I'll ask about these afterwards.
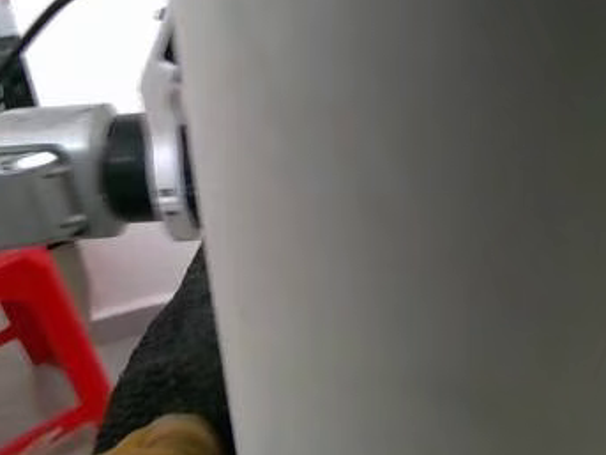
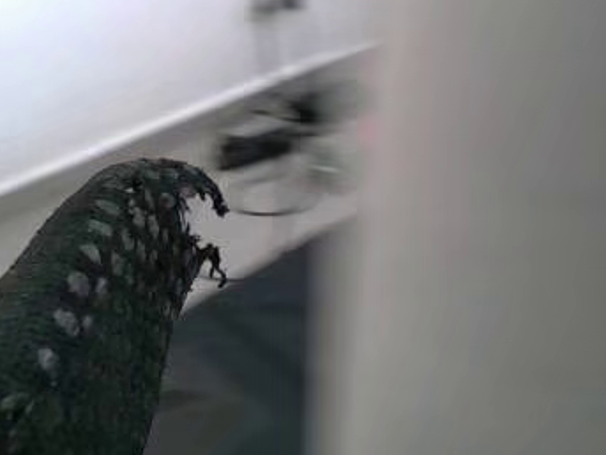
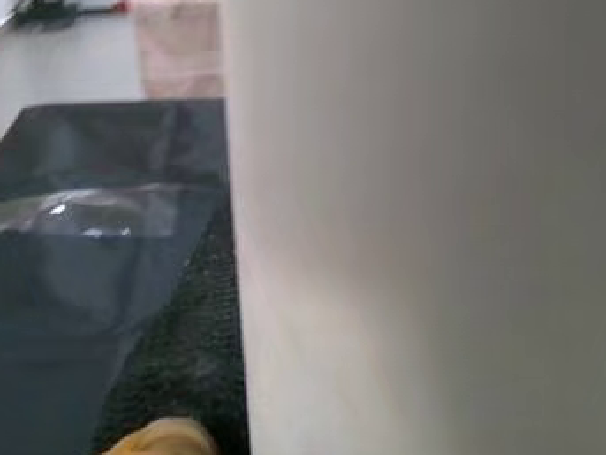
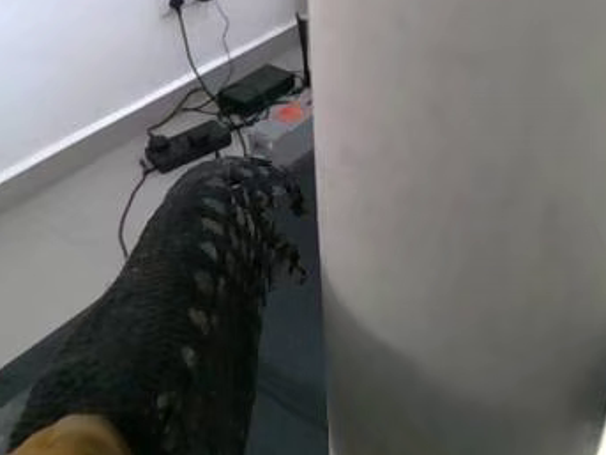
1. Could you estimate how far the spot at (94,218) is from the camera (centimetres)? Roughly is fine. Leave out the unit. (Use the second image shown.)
9
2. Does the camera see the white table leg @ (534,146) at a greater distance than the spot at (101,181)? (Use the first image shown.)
no
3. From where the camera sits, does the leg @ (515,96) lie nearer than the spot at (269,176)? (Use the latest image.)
yes
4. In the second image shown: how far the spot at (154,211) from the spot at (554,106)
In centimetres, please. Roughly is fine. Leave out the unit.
6
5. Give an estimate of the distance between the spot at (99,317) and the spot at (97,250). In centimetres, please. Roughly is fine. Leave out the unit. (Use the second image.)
1
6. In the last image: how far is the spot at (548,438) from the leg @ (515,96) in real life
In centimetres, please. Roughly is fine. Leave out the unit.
4
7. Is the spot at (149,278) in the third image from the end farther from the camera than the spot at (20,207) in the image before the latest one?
no
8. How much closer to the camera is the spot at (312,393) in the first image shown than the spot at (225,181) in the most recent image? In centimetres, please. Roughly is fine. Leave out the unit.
2
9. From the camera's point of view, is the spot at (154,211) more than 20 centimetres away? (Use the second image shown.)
no
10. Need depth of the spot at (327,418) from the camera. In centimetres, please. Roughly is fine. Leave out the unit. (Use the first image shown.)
6
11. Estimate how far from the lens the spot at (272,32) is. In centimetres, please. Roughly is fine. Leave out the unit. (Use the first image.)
5
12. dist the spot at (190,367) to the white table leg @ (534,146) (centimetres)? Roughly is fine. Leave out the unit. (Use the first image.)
5
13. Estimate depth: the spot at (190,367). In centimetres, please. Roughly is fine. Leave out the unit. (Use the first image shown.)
8
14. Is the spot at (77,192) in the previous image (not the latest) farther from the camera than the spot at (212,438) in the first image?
yes
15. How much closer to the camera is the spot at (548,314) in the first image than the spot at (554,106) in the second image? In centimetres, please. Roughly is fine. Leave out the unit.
4
